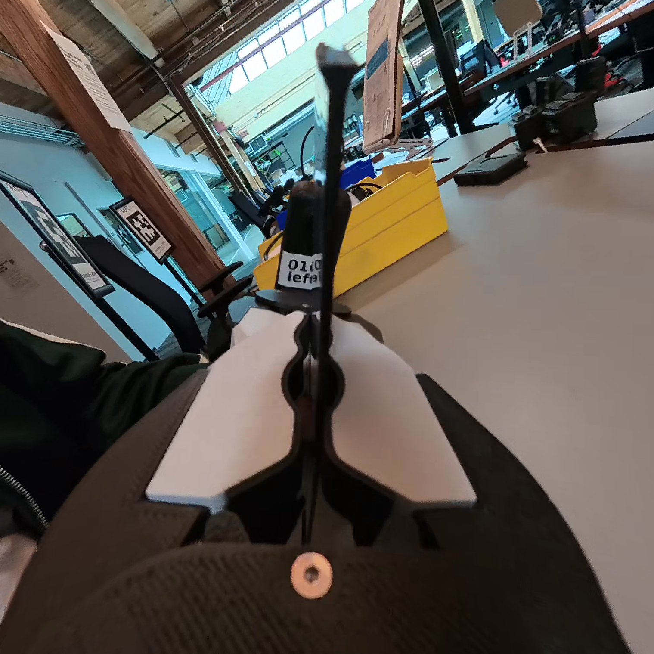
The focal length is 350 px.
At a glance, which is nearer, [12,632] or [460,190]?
[12,632]

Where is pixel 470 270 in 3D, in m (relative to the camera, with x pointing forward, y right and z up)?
(0.382, 0.153, 0.060)

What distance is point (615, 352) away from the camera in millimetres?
211

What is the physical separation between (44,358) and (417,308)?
405mm

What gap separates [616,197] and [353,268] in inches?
11.46

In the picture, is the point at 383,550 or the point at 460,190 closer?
the point at 383,550

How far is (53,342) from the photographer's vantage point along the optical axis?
38.8 cm

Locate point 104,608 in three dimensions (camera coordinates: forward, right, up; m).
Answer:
(0.044, -0.030, -0.038)

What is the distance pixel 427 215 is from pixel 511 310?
0.247m

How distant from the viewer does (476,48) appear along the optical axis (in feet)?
13.322

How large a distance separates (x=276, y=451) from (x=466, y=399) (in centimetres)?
19.6

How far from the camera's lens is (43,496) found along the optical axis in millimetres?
284

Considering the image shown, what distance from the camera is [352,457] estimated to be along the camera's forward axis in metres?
0.073

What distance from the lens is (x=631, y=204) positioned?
0.332 metres

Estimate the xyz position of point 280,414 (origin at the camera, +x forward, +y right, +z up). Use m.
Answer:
(0.082, -0.011, -0.021)

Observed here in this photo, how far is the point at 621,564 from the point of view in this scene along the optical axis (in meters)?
0.133

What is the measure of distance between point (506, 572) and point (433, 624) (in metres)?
0.017

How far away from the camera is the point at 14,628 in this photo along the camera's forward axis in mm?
45

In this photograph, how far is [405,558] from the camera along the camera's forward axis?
52mm

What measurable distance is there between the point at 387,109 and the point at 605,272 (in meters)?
1.083
